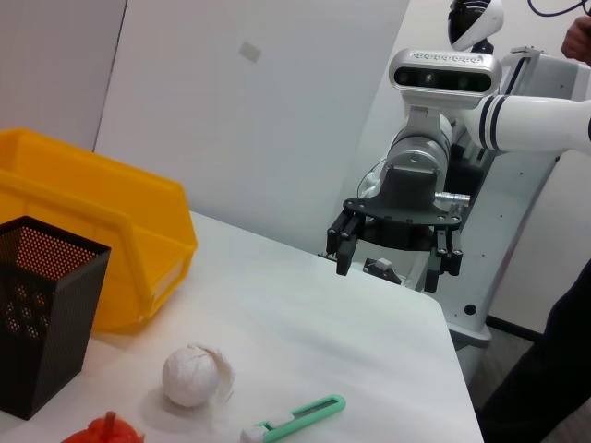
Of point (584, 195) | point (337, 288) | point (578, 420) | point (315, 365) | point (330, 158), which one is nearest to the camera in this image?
point (315, 365)

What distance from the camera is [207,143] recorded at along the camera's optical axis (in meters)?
0.905

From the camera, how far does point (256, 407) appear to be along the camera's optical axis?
474 mm

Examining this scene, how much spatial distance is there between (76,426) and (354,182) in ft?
7.801

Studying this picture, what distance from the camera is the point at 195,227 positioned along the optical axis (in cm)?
83.8

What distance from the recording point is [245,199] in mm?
926

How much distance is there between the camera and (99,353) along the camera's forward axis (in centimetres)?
47.9

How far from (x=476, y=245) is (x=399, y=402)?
166.8cm

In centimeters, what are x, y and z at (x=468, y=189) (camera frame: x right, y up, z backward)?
(66.5, 12.8, -209.7)

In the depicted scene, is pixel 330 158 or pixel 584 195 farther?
pixel 584 195

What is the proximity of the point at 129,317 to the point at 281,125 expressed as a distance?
18.86 inches

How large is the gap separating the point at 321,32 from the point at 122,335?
1.803ft

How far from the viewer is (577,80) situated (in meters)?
1.863

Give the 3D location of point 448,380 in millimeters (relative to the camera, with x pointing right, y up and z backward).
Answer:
(178, -176, -634)

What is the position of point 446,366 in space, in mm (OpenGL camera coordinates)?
(185, -168, -666)

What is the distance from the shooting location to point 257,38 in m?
0.855

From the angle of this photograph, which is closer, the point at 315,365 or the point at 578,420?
the point at 315,365

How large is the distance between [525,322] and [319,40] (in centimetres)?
248.3

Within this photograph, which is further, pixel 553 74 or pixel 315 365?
pixel 553 74

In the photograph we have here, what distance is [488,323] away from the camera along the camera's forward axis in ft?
9.581

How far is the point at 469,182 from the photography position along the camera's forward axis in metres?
2.094

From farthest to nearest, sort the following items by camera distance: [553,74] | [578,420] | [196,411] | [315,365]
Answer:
[578,420] > [553,74] > [315,365] > [196,411]

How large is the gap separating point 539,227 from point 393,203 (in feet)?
8.151
